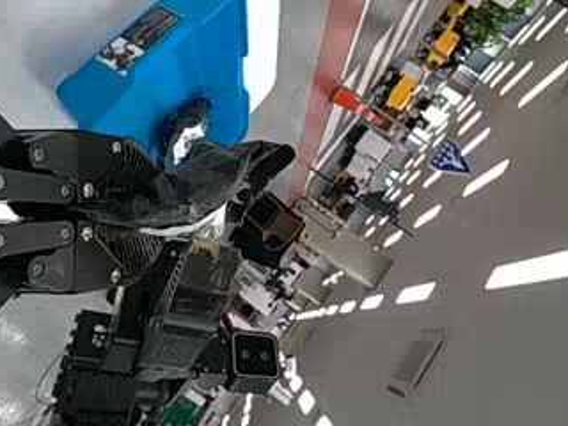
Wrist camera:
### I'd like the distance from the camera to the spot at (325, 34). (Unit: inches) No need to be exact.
135

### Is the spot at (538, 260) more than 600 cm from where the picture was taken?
Nope.

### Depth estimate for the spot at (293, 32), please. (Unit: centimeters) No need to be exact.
281

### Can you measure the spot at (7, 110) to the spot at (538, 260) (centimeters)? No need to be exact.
399

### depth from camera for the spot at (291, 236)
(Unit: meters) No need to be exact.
4.57

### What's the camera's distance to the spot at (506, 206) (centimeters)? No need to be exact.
467

